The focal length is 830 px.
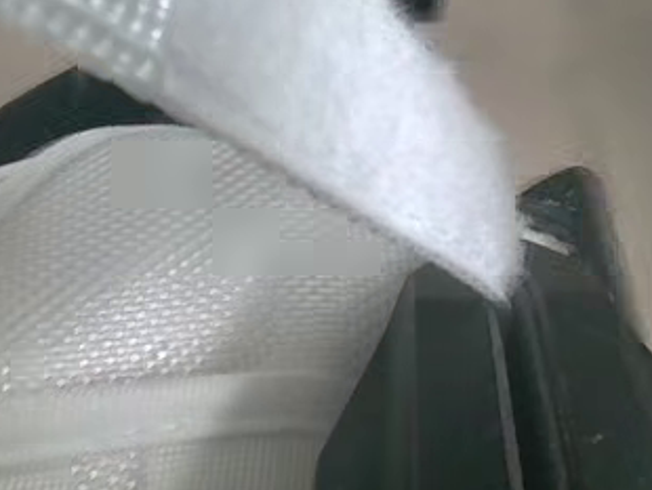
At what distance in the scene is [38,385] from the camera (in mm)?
96

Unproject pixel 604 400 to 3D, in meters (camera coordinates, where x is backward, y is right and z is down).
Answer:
(-0.063, 0.022, 0.012)

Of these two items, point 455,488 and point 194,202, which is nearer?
point 455,488

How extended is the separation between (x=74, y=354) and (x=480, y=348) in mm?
51

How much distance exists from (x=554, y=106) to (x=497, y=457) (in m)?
0.13

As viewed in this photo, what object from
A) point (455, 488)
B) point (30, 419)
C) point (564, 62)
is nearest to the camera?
point (455, 488)

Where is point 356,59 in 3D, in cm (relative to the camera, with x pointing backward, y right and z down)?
(-6.3, 0.2, -1.4)

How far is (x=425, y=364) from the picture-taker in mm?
67

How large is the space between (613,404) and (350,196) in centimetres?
2.6

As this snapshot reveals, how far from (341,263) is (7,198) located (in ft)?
0.16

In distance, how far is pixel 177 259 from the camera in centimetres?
10.2

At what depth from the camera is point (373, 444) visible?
6.3 cm

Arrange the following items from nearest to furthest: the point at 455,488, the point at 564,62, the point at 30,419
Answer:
the point at 455,488 < the point at 30,419 < the point at 564,62

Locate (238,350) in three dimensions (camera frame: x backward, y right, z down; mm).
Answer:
(-94, -9, 12)

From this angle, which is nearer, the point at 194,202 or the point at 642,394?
the point at 642,394

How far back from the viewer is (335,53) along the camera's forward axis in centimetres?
6.1

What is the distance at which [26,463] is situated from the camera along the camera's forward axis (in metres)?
0.09

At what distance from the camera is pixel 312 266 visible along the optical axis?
99 millimetres

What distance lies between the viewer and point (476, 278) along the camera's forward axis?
7.4 cm

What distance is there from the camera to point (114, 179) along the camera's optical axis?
0.11m

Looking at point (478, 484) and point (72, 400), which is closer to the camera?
point (478, 484)

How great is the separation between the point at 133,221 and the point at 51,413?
2.6cm

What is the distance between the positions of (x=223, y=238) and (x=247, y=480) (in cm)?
3.1
